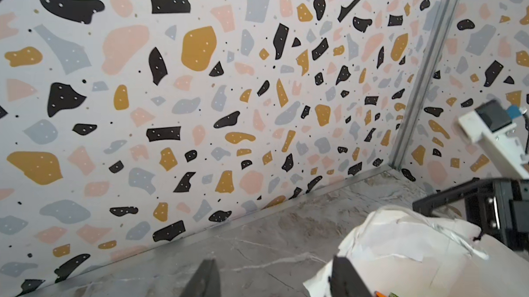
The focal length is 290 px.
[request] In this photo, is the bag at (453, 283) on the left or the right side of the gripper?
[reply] right
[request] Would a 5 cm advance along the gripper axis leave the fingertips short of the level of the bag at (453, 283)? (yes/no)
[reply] yes
